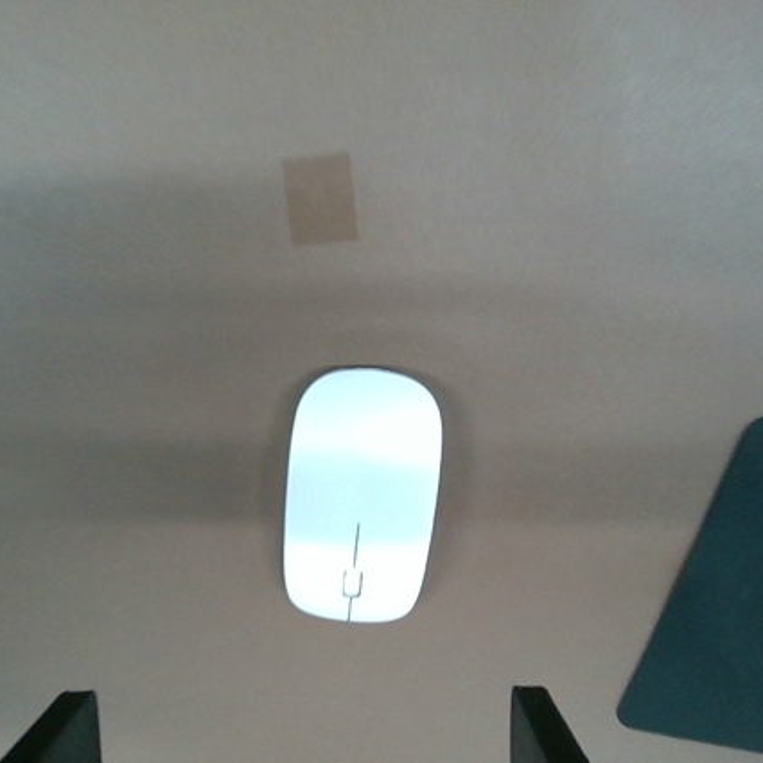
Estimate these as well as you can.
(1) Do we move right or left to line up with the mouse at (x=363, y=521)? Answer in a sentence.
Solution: To line up with the mouse at (x=363, y=521), the gripper must shift right.
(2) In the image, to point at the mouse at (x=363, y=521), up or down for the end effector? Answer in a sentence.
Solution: For the fingers to point right at the mouse at (x=363, y=521), the wrist-cam view says move up.
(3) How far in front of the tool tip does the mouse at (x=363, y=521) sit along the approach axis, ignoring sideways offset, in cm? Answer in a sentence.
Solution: Along the gripper's pointing direction, the mouse at (x=363, y=521) lies ahead of the fingertips by 11.5 centimeters.
